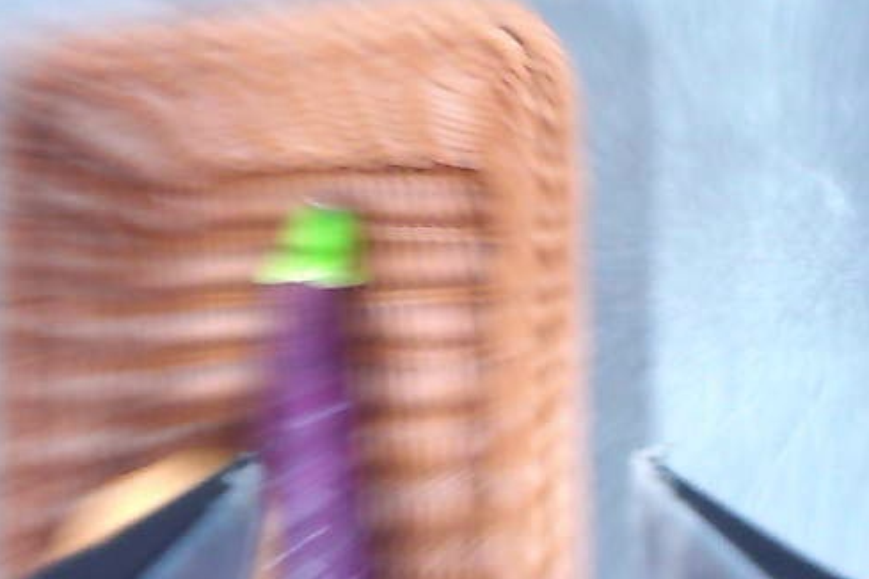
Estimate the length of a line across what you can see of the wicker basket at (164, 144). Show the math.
Actual size ≈ 17.8 cm
Edge pixels: (7, 371), (580, 371)
Size in pixels = 580 - 7 = 573 px
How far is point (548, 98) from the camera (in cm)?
21.7
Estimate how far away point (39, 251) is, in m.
0.261
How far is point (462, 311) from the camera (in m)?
0.282
